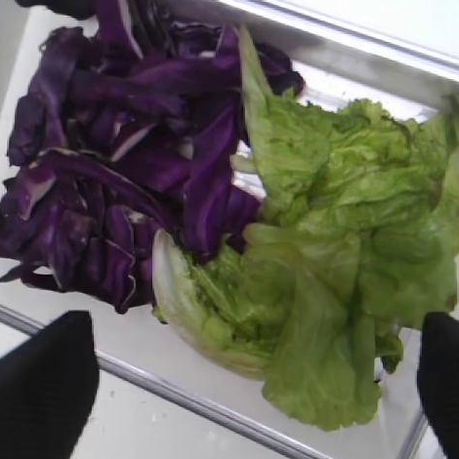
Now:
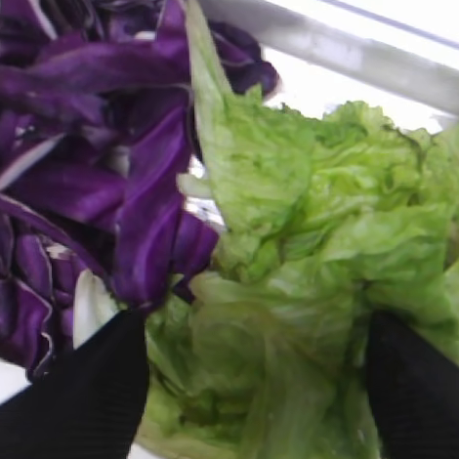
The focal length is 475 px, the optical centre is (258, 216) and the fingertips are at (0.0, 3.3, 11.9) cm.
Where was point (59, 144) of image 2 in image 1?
[150, 131]
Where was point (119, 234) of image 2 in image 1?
[186, 201]
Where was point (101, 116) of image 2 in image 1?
[180, 110]
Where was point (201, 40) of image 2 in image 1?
[249, 56]
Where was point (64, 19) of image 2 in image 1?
[150, 43]
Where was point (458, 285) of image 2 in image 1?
[440, 224]
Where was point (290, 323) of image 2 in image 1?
[314, 259]
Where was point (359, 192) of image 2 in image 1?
[365, 163]
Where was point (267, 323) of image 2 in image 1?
[297, 259]
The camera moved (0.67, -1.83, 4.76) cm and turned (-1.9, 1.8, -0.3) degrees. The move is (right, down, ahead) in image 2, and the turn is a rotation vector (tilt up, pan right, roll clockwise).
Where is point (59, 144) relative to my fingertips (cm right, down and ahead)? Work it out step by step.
Match in image 1: (150, 131)
Lens distortion: small
Without the rotation = (150, 131) rotated by (1.9, -1.8, 0.3) degrees = (134, 113)
Parallax in x = 134 - 59 = 75 px
Pixels from centre = 134 - 258 = -124 px
Depth = (focal length × move right - pixels from centre × move ahead) / parallax = (475 × 0.67 - (-124) × 4.76) / 75 = (318.25 - (-590.24)) / 75 = 908.49 / 75 = 12.1 cm
Right of the camera = (x - centre x) × depth / focal length = (59 - 258) × 12.1 / 475 = -5.1 cm
Down from the camera = (y - centre y) × depth / focal length = (144 - 216) × 12.1 / 475 = -1.8 cm
From the fingertips = (right, down, depth) - fingertips = (-5.1, -1.8, 12.1) - (0.0, 3.3, 11.9) = (-5.1, -5.1, 0.2) cm
Between the fingers? no
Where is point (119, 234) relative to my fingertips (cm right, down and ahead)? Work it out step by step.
Match in image 1: (186, 201)
Lens distortion: small
Without the rotation = (186, 201) rotated by (1.9, -1.8, 0.3) degrees = (171, 185)
Parallax in x = 171 - 119 = 52 px
Pixels from centre = 171 - 258 = -87 px
Depth = (focal length × move right - pixels from centre × move ahead) / parallax = (475 × 0.67 - (-87) × 4.76) / 52 = (318.25 - (-414.12)) / 52 = 732.37 / 52 = 14.1 cm
Right of the camera = (x - centre x) × depth / focal length = (119 - 258) × 14.1 / 475 = -4.1 cm
Down from the camera = (y - centre y) × depth / focal length = (234 - 216) × 14.1 / 475 = 0.5 cm
From the fingertips = (right, down, depth) - fingertips = (-4.1, 0.5, 14.1) - (0.0, 3.3, 11.9) = (-4.1, -2.8, 2.2) cm
Between the fingers? no
